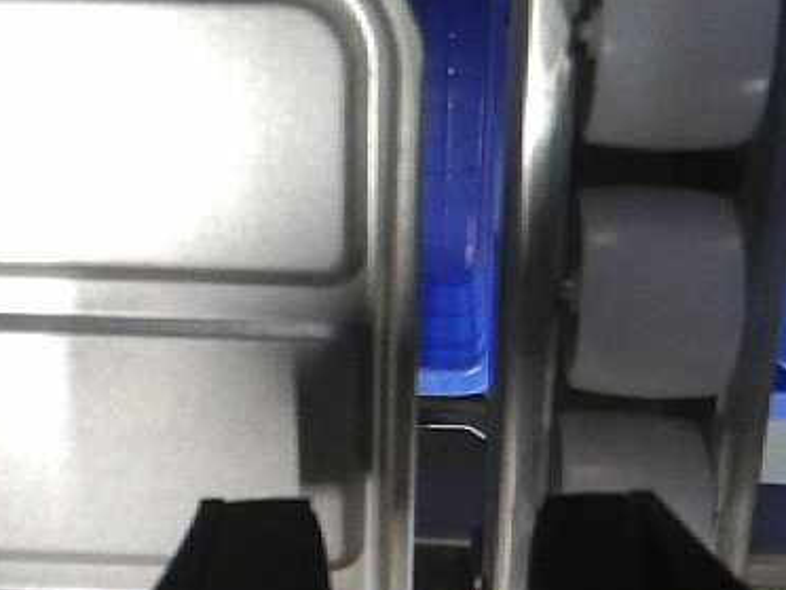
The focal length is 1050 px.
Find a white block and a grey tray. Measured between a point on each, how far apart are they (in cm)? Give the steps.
White block: pixel (679, 32), depth ≈ 13.2 cm
Grey tray: pixel (79, 163), depth ≈ 13.4 cm
Gap across the image ≈ 7.7 cm
Depth gap = 13.4 − 13.2 = 0.2 cm
Total distance = √(gap across the image² + depth gap²) = √(7.7² + 0.2²) = 7.7 cm
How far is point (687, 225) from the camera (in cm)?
14.4
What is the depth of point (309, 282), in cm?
13.8
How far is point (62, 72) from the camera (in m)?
0.130
